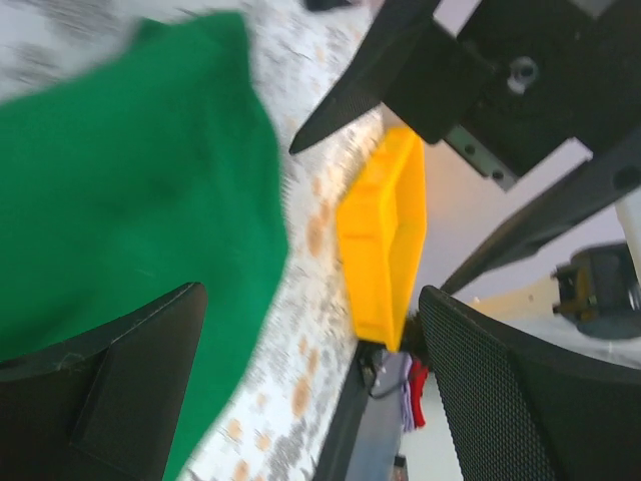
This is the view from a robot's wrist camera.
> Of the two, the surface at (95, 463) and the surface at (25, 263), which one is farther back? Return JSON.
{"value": "surface at (25, 263)"}
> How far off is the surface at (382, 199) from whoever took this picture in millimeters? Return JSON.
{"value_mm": 481}
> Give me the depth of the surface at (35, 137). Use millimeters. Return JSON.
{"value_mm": 143}
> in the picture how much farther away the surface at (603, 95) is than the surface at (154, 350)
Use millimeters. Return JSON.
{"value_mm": 50}
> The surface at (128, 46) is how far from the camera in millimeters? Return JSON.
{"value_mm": 201}
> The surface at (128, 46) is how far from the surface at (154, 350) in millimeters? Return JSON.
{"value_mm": 170}
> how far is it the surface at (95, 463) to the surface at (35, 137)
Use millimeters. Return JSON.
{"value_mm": 120}
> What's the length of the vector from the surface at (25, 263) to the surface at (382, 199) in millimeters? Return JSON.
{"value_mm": 394}
